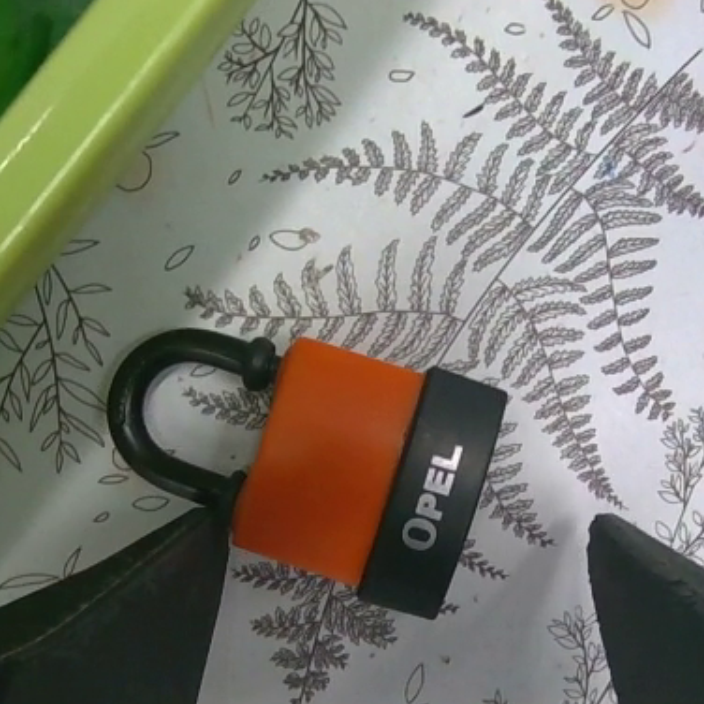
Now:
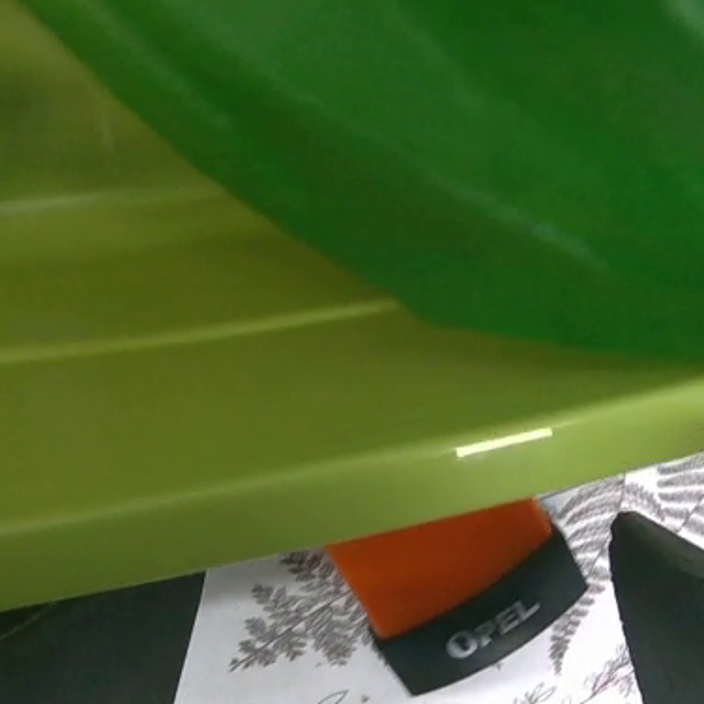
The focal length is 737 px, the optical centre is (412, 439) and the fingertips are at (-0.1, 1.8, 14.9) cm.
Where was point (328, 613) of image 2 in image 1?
[337, 603]
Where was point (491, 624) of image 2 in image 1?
[427, 495]
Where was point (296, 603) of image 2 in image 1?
[301, 614]
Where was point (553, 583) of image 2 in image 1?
[457, 414]
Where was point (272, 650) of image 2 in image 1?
[318, 670]
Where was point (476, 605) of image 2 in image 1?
[402, 484]
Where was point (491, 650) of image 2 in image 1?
[448, 526]
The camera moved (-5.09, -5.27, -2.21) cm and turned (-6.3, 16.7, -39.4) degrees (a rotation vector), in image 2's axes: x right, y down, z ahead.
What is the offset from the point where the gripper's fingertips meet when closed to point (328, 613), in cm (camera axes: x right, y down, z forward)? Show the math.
In image 1: (337, 603)
Lens distortion: small
With the camera's turn undone = (337, 603) rotated by (6.3, -16.7, 39.4) degrees = (57, 370)
Disparity in x = 57 − 328 = -271 px
Pixels from centre = 57 − 412 = -355 px
Depth = (focal length × move right − pixels from centre × move ahead) ÷ disparity = (737 × (-5.09) − (-355) × (-2.21)) ÷ (-271) = (-3751.33 − 784.55) ÷ (-271) = -4535.88 ÷ (-271) = 16.7 cm
Right of the camera = (x − centre x) × depth ÷ focal length = (328 − 412) × 16.7 ÷ 737 = -1.9 cm
Down from the camera = (y − centre y) × depth ÷ focal length = (613 − 439) × 16.7 ÷ 737 = 3.9 cm
Offset = (right, down, depth) − fingertips = (-1.9, 3.9, 16.7) − (-0.1, 1.8, 14.9) = (-1.8, 2.1, 1.8) cm
Would the fingertips close on that exact spot? no
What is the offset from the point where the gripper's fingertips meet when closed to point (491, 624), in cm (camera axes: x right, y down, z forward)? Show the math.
In image 1: (427, 495)
Lens distortion: small
With the camera's turn undone = (427, 495) rotated by (6.3, -16.7, 39.4) degrees = (211, 343)
Disparity in y = 343 − 624 = -281 px
Pixels from centre = 343 − 439 = -96 px
Depth = (focal length × move down − pixels from centre × move ahead) ÷ disparity = (737 × (-5.27) − (-96) × (-2.21)) ÷ (-281) = (-3883.99 − 212.16) ÷ (-281) = -4096.15 ÷ (-281) = 14.6 cm
Right of the camera = (x − centre x) × depth ÷ focal length = (491 − 412) × 14.6 ÷ 737 = 1.6 cm
Down from the camera = (y − centre y) × depth ÷ focal length = (624 − 439) × 14.6 ÷ 737 = 3.7 cm
Offset = (right, down, depth) − fingertips = (1.6, 3.7, 14.6) − (-0.1, 1.8, 14.9) = (1.7, 1.9, -0.3) cm
Would the fingertips close on that exact spot? yes
